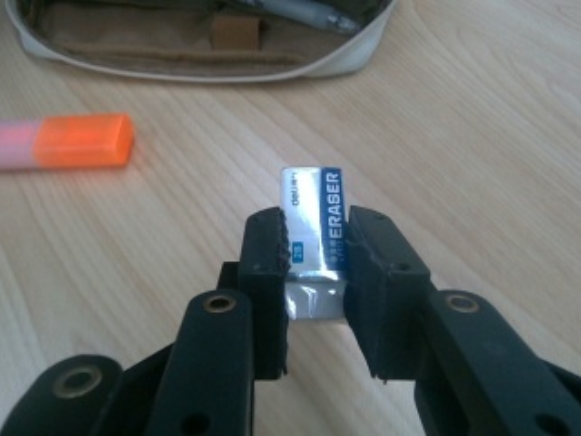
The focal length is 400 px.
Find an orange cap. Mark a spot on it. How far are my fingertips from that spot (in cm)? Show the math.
Where the fingertips would meet: at (312, 240), depth ≈ 11.2 cm
Orange cap: at (88, 140), depth ≈ 17.4 cm
Ahead = object depth − fingertip depth = 17.4 − 11.2 = 6.2 cm
Right of the fingertips ≈ -9.4 cm
Down from the fingertips ≈ -4.0 cm
Distance = √(ahead² + right² + down²) = √(6.2² + (-9.4)² + (-4.0)²) = 11.9 cm
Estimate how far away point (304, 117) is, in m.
0.189
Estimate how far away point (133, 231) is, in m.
0.168
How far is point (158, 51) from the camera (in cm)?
20.3
